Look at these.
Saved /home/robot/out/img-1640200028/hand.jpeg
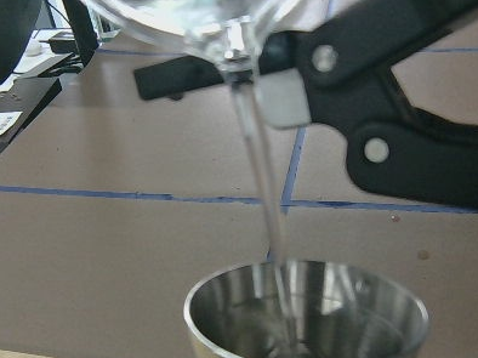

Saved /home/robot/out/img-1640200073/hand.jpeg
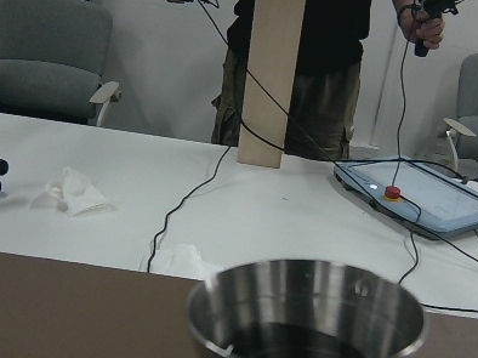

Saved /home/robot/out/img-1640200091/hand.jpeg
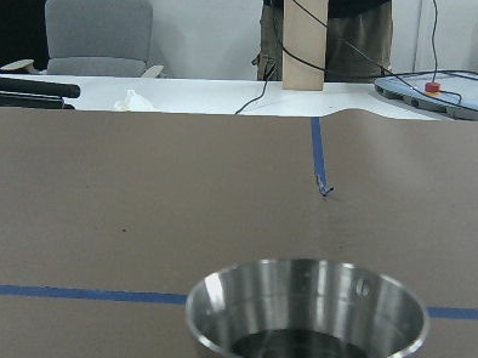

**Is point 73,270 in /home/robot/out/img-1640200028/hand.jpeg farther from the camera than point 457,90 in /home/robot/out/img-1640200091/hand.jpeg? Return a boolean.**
False

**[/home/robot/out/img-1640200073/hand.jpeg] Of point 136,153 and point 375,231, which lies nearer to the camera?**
Point 375,231.

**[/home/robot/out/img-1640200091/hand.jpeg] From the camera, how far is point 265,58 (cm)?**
168.6 cm.

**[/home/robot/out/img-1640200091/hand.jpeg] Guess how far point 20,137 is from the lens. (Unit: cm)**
61.1 cm.

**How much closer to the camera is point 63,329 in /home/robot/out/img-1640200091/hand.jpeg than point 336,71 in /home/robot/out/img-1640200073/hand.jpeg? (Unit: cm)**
118.9 cm.

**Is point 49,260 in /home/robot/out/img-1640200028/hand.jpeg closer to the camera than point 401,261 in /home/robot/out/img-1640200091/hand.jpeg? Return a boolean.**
False

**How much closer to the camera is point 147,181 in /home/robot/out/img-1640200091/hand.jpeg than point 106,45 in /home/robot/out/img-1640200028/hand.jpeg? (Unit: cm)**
55.9 cm.

